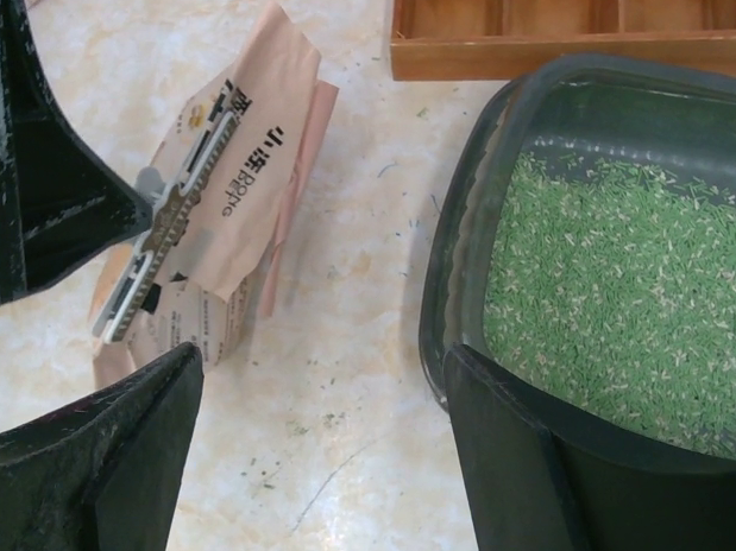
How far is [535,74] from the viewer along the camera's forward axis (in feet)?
1.02

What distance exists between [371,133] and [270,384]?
23.0cm

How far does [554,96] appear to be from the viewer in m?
0.36

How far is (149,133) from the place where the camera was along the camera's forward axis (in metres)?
0.48

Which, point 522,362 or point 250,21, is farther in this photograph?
point 250,21

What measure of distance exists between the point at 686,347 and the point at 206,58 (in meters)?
0.48

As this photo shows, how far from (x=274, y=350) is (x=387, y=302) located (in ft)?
0.33

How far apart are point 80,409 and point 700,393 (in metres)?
0.40

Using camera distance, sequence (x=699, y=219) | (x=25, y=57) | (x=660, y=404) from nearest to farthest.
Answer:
(x=25, y=57), (x=660, y=404), (x=699, y=219)

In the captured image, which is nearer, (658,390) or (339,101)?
(658,390)

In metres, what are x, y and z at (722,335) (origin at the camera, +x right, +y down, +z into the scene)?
(0.249, 0.042, 0.372)

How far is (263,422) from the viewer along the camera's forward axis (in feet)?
1.32

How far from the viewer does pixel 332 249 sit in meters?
0.43

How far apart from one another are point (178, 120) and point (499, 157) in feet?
0.68

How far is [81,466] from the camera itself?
0.07 m

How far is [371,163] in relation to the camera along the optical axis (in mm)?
443

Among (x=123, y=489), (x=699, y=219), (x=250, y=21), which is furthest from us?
(x=250, y=21)

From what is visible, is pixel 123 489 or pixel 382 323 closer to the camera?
pixel 123 489

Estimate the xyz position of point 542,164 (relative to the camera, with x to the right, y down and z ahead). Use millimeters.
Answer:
(140, -89, 421)

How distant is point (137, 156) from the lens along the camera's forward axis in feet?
1.55

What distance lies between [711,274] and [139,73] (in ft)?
1.73

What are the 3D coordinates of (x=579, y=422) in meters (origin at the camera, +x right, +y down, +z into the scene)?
(0.036, 0.025, 0.089)

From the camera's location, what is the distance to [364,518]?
0.38 meters
